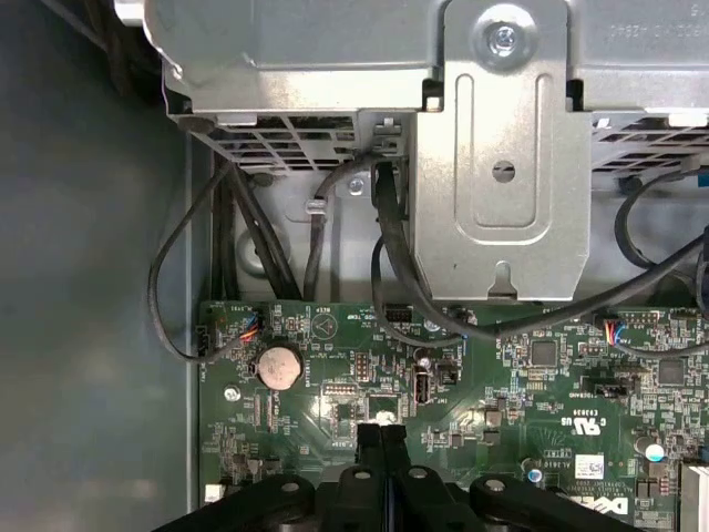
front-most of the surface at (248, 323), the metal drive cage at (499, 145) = The metal drive cage at (499, 145).
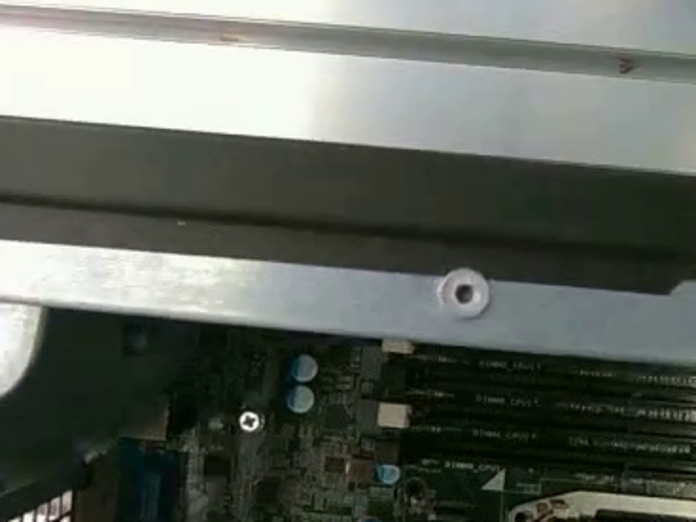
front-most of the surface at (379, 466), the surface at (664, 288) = The surface at (664, 288).
